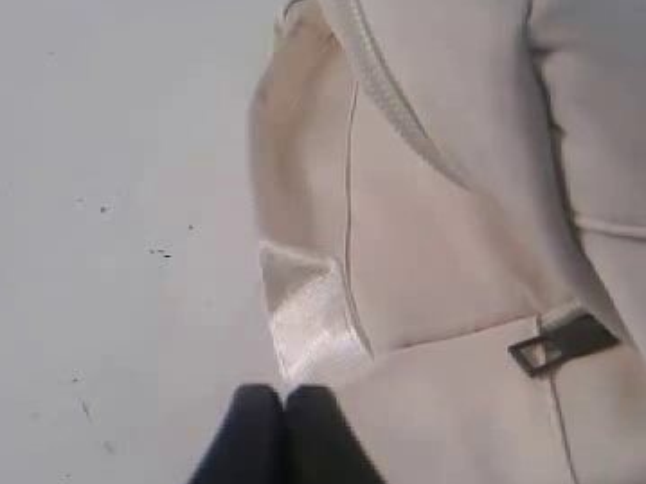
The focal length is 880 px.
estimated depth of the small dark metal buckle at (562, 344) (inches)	8
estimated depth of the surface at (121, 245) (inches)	12
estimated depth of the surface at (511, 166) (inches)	5
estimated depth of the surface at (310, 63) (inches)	13
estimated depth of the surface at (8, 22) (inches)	16
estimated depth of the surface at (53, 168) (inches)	13
